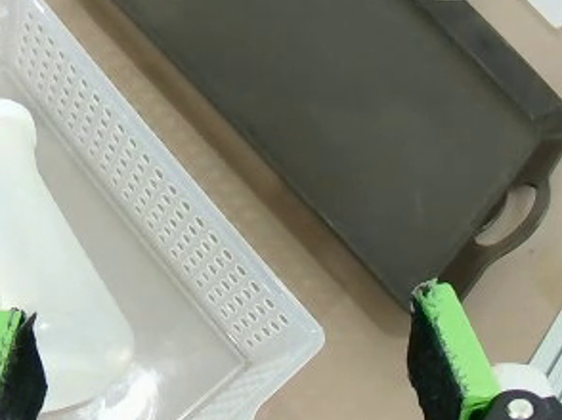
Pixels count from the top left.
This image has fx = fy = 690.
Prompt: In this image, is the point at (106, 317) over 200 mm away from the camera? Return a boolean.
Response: true

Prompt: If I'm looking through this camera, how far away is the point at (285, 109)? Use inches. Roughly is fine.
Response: 20 in

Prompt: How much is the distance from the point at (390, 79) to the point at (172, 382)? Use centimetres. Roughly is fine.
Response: 31 cm

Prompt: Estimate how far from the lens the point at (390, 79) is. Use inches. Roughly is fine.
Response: 22 in

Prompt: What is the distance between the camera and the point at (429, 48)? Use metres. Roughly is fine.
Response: 0.60 m

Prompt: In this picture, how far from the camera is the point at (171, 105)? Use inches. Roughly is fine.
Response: 19 in

